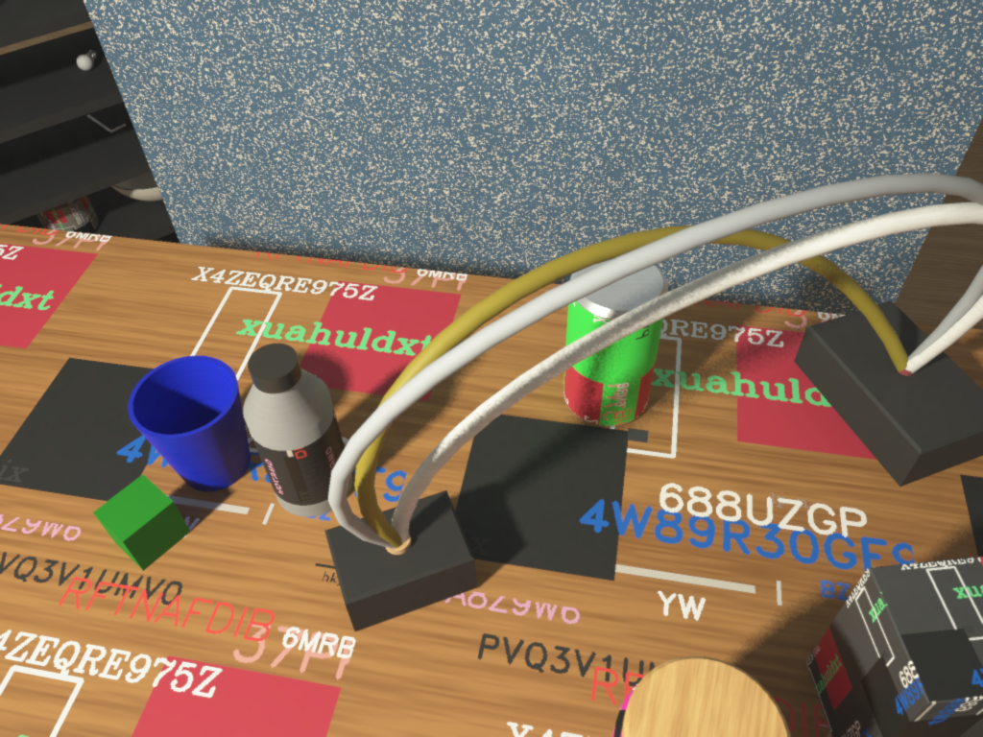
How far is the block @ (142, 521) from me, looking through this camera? 53.5 centimetres
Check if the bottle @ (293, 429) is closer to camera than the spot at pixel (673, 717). No
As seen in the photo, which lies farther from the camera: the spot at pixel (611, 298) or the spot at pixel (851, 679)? The spot at pixel (611, 298)
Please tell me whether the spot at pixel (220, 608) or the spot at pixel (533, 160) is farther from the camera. The spot at pixel (533, 160)
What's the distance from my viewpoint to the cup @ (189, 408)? 60.0 centimetres
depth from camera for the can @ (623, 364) 56.8 centimetres
